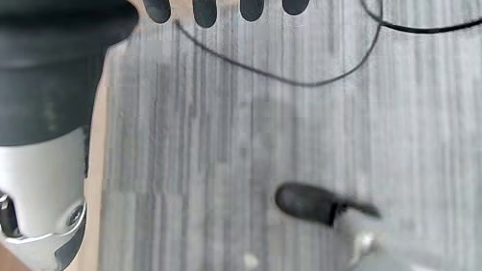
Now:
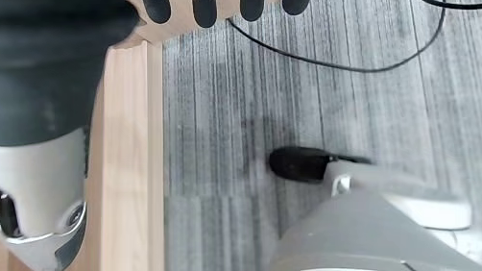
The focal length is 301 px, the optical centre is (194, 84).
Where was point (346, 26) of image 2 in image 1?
[282, 38]
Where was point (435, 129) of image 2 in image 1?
[349, 142]
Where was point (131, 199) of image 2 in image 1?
hidden
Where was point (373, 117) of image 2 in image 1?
[297, 127]
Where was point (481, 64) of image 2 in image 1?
[397, 85]
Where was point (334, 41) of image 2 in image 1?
[270, 52]
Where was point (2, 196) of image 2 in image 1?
on the gripper
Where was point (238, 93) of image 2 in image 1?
[178, 95]
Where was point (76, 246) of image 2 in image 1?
on the gripper
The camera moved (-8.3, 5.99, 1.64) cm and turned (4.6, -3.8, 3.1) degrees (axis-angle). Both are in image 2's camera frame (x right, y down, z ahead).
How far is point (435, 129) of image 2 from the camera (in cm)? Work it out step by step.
In image 1: (349, 142)
Lens distortion: small
Without the rotation = (349, 142) rotated by (-4.6, 3.8, -3.1) degrees = (382, 161)
Disparity in x = 382 - 435 = -53 px
Pixels from centre = 382 - 194 = 188 px
Depth = (focal length · move right - pixels from centre · move ahead) / disparity = (301 · (-8.3) - 188 · 1.64) / (-53) = (-2498.3 - 308.32) / (-53) = -2806.62 / (-53) = 53.0 cm
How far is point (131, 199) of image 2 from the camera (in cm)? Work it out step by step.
In image 1: hidden, so can't triangulate
Depth by eye ≈ 61.8 cm
